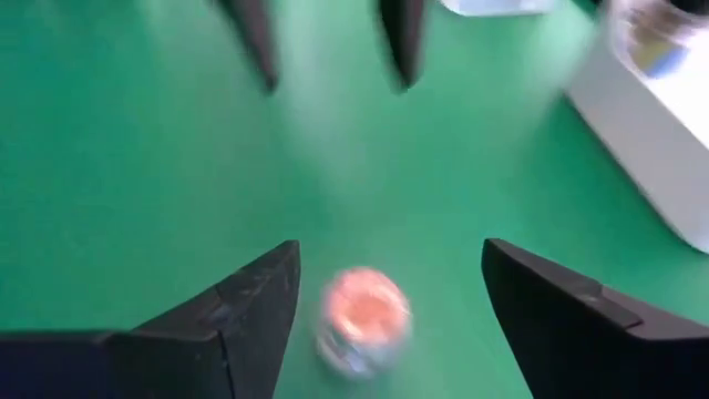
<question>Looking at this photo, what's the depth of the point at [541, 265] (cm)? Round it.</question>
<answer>9 centimetres</answer>
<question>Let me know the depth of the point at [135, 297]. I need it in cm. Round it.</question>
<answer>19 centimetres</answer>
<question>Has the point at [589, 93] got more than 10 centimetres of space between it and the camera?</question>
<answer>Yes</answer>
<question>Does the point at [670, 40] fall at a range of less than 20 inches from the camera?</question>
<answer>Yes</answer>
